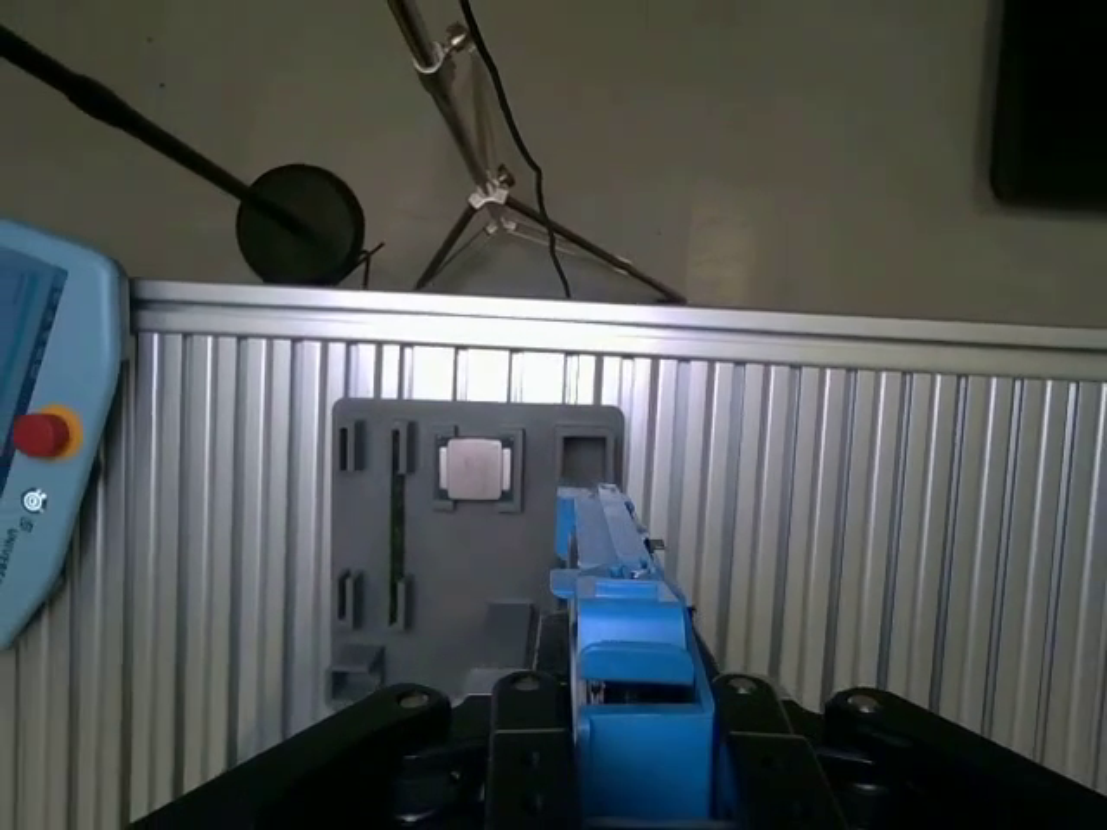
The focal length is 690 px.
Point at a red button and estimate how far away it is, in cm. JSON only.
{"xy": [40, 433], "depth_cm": 43.8}
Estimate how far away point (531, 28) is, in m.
1.285
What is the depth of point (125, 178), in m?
1.273
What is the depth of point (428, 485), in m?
0.483
